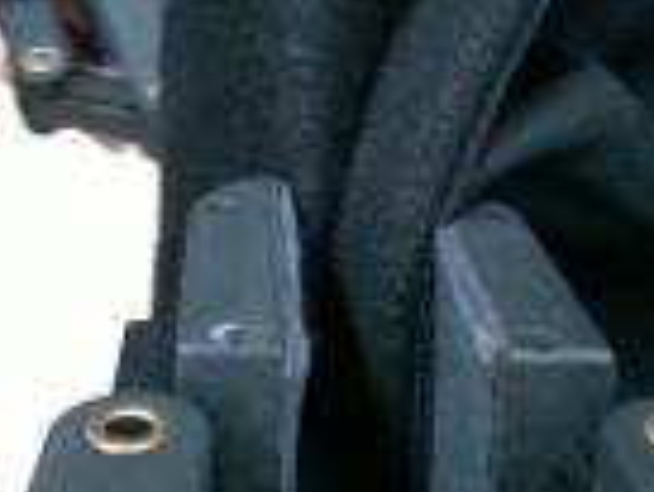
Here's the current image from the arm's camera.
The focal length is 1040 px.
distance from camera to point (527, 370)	7 cm.
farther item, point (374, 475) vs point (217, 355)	Point (374, 475).
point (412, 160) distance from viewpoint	9 cm.
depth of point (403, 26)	9 cm.
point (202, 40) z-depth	10 cm.
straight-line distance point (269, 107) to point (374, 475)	3 cm.
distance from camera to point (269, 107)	10 cm.
